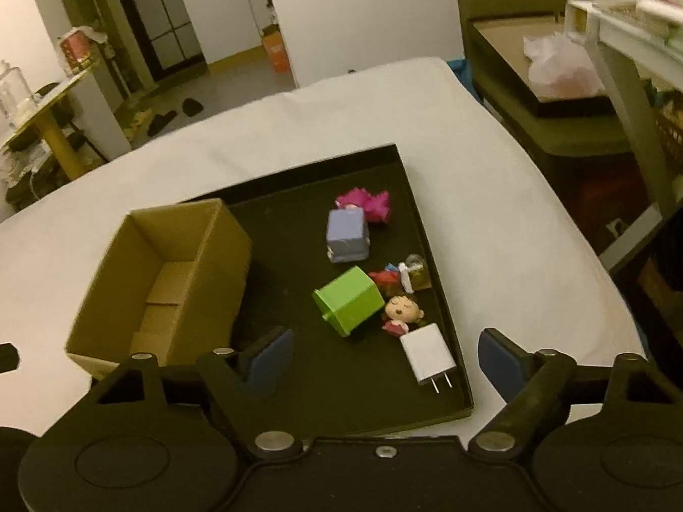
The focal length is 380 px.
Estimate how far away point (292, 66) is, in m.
1.51
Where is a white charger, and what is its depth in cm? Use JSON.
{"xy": [428, 351], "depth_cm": 30.5}
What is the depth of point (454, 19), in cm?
145.2
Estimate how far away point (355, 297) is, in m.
0.32
